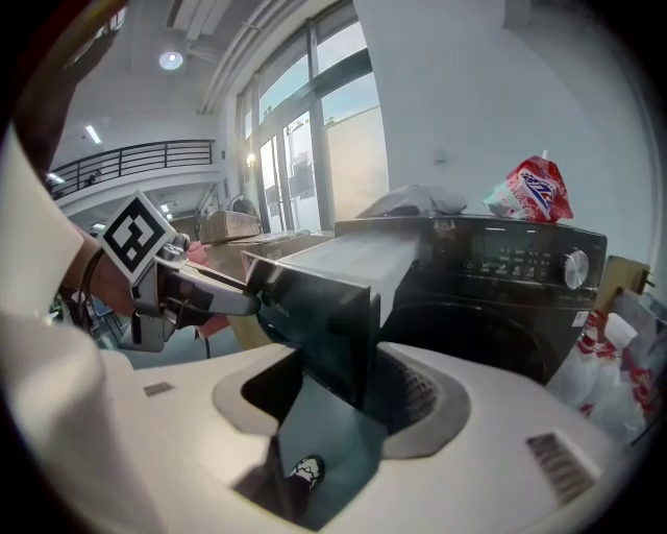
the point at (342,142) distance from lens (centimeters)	151
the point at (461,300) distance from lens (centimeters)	22
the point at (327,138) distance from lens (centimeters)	159
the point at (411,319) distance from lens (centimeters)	27
